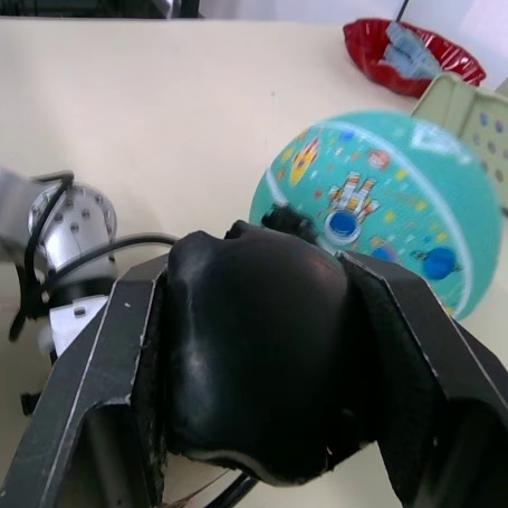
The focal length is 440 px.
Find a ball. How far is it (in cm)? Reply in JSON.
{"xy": [390, 188], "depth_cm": 23.9}
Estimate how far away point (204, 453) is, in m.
0.065
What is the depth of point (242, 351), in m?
0.068
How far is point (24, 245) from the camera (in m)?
0.277
